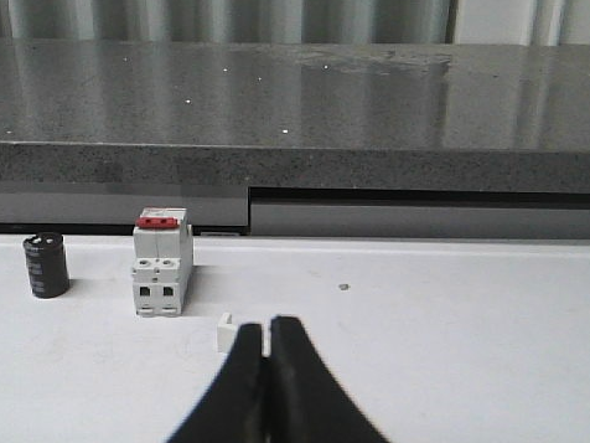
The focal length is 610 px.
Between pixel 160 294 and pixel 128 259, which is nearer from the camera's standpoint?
pixel 160 294

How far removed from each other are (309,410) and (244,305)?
410 millimetres

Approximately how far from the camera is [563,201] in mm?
600

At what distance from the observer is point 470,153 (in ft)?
1.810

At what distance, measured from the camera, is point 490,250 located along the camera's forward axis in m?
0.584

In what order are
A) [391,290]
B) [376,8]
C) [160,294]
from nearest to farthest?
[160,294] < [391,290] < [376,8]

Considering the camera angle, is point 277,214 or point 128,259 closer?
point 128,259

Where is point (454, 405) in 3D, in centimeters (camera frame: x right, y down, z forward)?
(10.0, 11.5, 39.5)

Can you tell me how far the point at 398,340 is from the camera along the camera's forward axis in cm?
45.4

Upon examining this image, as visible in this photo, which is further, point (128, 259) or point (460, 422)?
point (128, 259)

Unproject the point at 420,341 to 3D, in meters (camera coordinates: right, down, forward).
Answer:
(0.091, 0.087, 0.453)

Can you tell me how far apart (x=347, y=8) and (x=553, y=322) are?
2.452 ft

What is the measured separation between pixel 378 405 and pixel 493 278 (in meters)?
0.198

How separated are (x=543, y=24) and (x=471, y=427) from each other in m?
0.903

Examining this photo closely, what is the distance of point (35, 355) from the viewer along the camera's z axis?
42.6 centimetres

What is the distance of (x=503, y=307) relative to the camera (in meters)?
0.498

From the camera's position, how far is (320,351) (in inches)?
17.29

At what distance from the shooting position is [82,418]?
373 mm

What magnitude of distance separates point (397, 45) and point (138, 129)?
61.0 centimetres

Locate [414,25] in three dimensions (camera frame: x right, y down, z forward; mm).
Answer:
(212, -348, 1087)

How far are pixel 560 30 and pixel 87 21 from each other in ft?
2.704

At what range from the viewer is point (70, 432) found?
0.363 meters

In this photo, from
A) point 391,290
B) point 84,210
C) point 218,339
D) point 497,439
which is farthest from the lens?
point 84,210
